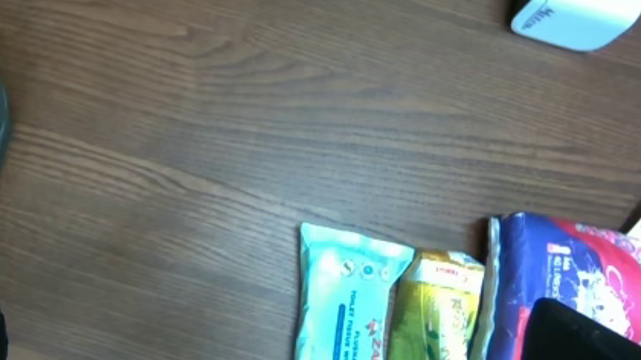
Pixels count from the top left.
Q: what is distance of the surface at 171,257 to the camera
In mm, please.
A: Estimated at 383 mm.
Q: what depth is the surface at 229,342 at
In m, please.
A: Close to 0.384 m.
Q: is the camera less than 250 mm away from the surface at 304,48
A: no
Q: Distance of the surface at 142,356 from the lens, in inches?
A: Close to 14.5 in.
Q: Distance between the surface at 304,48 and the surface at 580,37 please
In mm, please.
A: ~250 mm
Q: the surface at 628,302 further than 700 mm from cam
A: no
